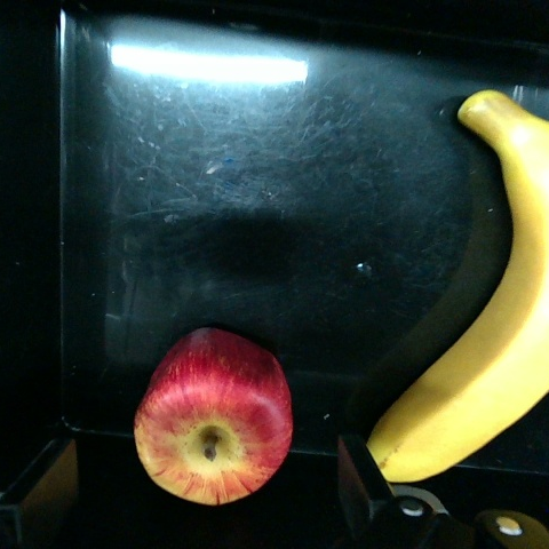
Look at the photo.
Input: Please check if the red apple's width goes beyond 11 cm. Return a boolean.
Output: False
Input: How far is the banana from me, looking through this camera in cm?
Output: 19.2 cm.
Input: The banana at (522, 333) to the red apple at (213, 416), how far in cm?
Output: 13.9 cm.
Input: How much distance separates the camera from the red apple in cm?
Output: 17.3 cm.
